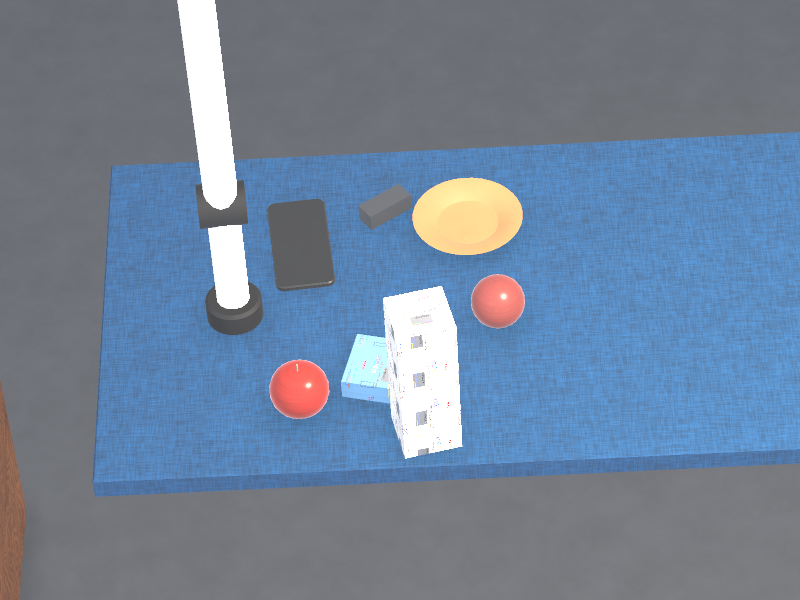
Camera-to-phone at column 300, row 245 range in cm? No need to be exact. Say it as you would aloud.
Four hundred five centimetres
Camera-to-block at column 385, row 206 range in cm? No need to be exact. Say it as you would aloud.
Four hundred seven centimetres
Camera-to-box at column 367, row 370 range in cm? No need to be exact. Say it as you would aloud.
Three hundred eighty-seven centimetres
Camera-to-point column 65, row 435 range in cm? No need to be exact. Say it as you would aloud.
Four hundred seventy-nine centimetres
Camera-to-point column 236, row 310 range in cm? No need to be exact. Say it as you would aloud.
Three hundred ninety-four centimetres
